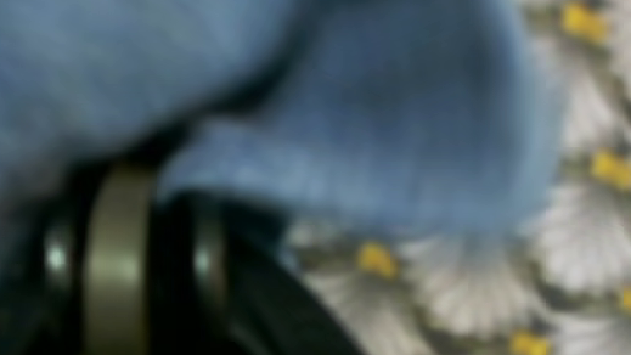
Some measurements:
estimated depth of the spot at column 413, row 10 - 0.114 m
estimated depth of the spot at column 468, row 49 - 0.117 m
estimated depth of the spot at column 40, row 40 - 0.094 m
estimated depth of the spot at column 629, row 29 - 0.144 m
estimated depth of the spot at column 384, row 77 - 0.115 m
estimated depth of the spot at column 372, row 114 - 0.115 m
